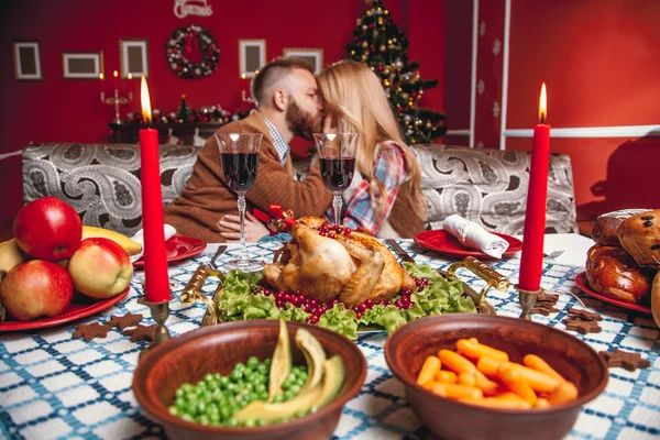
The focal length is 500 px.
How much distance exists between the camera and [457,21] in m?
5.29

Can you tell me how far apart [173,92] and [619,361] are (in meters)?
6.01

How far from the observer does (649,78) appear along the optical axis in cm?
291

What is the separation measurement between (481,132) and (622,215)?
403cm

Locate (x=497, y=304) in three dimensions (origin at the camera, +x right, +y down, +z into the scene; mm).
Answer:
(343, 172, 1021)

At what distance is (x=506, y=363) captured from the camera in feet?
1.91

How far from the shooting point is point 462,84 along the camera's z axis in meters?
5.27

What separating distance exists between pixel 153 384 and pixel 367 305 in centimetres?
44

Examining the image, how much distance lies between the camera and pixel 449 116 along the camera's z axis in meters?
5.62

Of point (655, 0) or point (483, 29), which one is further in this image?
point (483, 29)

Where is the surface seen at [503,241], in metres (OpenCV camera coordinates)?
(0.45, 0.06, 1.30)

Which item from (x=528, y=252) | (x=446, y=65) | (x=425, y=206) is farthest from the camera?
(x=446, y=65)

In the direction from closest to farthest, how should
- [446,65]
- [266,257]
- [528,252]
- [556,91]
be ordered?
[528,252] < [266,257] < [556,91] < [446,65]

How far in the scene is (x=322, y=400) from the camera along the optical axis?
1.74ft

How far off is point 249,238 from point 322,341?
1.55m

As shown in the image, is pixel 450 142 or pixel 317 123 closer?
pixel 317 123

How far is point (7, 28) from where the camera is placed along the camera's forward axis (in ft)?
18.4

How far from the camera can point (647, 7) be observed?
2869 mm

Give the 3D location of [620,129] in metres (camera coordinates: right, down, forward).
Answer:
(1.82, -0.57, 3.12)

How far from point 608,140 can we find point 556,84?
2.17ft

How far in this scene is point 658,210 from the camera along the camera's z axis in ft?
3.18

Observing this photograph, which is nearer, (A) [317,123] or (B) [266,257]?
(B) [266,257]

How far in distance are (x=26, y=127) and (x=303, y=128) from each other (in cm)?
474
